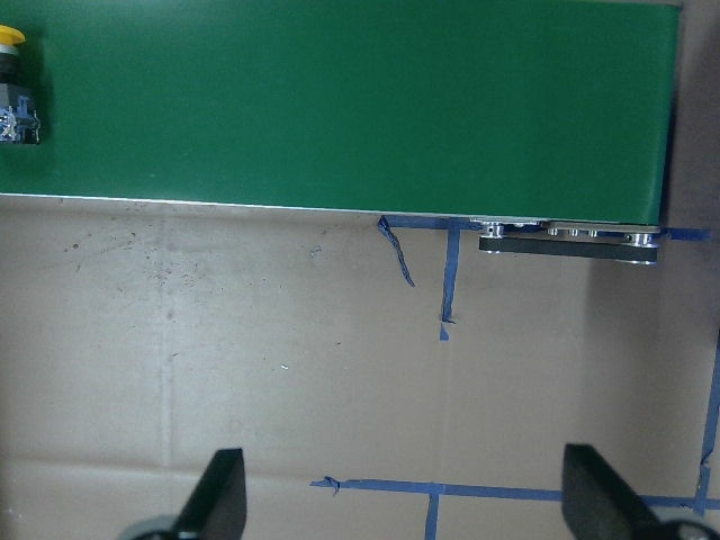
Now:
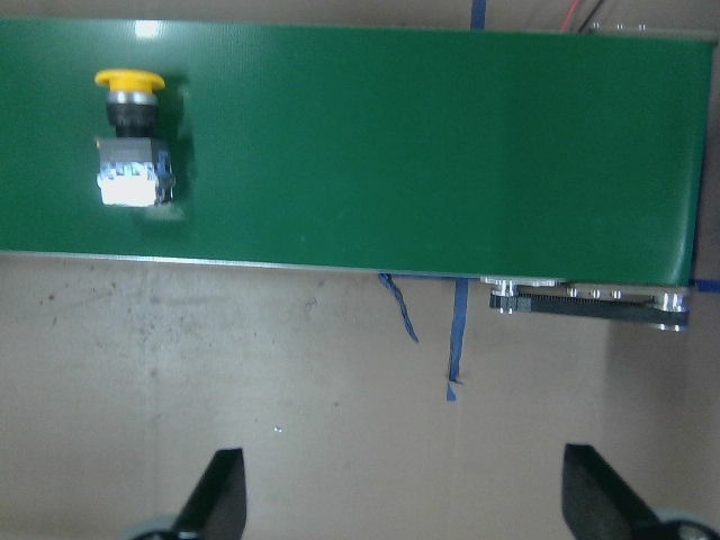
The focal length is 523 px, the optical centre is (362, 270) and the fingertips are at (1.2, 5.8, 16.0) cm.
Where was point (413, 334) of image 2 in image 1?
[409, 279]
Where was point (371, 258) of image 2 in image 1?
[372, 199]
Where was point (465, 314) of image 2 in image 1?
[456, 260]
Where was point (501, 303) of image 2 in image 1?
[489, 245]
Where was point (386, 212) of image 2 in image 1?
[386, 157]
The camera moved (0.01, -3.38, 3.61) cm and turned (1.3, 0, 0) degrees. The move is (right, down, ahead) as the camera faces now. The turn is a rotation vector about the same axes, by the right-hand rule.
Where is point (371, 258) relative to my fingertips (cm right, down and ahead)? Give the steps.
In image 1: (372, 199)
Lens distortion: small
Without the rotation = (372, 199) rotated by (-1.3, 0, 0) degrees = (372, 211)
Shift in y = 211 - 258 = -47 px
Pixels from centre = 211 - 270 = -59 px
Depth = (focal length * move down - pixels from centre * move ahead) / shift = (523 * (-3.38) - (-59) * 3.61) / (-47) = (-1767.74 - (-212.99)) / (-47) = -1554.75 / (-47) = 33.1 cm
Right of the camera = (x - centre x) * depth / focal length = (371 - 362) * 33.1 / 523 = 0.6 cm
Down from the camera = (y - centre y) * depth / focal length = (258 - 270) * 33.1 / 523 = -0.8 cm
Offset = (right, down, depth) - fingertips = (0.6, -0.8, 33.1) - (1.2, 5.8, 16.0) = (-0.6, -6.6, 17.1) cm
Would closing now pinch that exact spot? no
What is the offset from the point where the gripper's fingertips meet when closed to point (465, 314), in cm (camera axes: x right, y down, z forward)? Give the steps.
In image 1: (456, 260)
Lens distortion: small
Without the rotation = (456, 260) rotated by (-1.3, 0, 0) degrees = (456, 272)
Shift in y = 272 - 314 = -42 px
Pixels from centre = 272 - 270 = 2 px
Depth = (focal length * move down - pixels from centre * move ahead) / shift = (523 * (-3.38) - 2 * 3.61) / (-42) = (-1767.74 - 7.22) / (-42) = -1774.96 / (-42) = 42.3 cm
Right of the camera = (x - centre x) * depth / focal length = (465 - 362) * 42.3 / 523 = 8.3 cm
Down from the camera = (y - centre y) * depth / focal length = (314 - 270) * 42.3 / 523 = 3.6 cm
Offset = (right, down, depth) - fingertips = (8.3, 3.6, 42.3) - (1.2, 5.8, 16.0) = (7.1, -2.2, 26.3) cm
Would closing now pinch that exact spot? no
